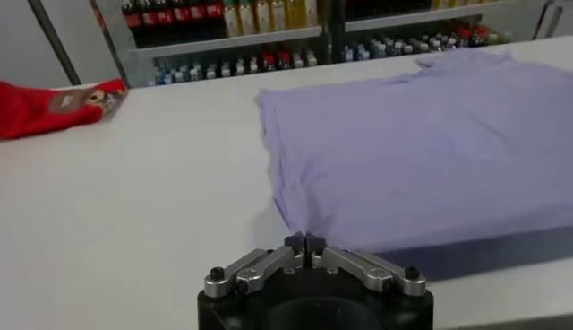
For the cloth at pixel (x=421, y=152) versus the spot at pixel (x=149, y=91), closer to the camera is the cloth at pixel (x=421, y=152).
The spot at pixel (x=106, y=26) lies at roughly 1.21 m from the camera.
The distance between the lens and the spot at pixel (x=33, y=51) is 1.81 m.
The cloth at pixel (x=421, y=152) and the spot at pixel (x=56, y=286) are 0.43 m apart.
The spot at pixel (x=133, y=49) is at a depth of 1.33 m.
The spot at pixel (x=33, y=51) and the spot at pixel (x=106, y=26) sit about 1.03 m from each other.
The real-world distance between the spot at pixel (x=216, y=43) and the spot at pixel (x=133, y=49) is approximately 0.38 m.
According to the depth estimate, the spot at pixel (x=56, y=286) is 0.28 m from the camera.
